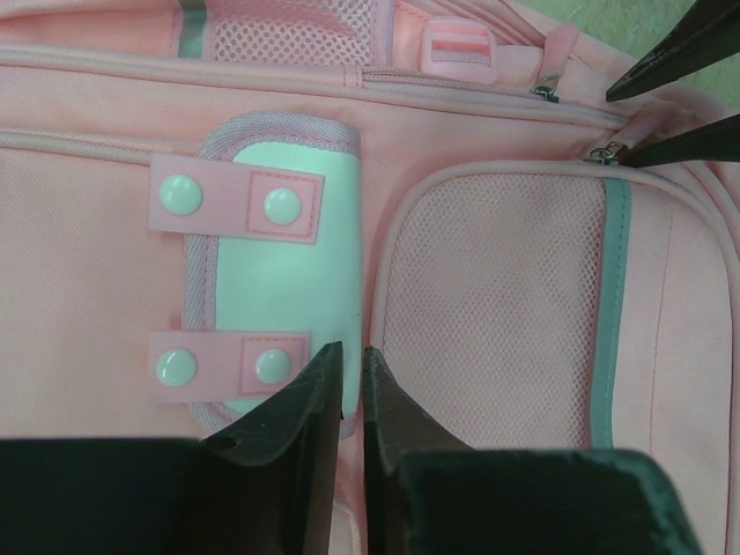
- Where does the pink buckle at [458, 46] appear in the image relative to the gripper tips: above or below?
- The pink buckle at [458, 46] appears above the gripper tips in the image.
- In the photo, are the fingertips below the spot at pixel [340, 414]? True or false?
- False.
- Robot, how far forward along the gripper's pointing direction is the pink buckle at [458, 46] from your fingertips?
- About 0.122 meters along the axis.
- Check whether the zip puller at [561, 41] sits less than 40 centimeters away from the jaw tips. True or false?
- true
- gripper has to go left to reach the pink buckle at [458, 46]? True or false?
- false
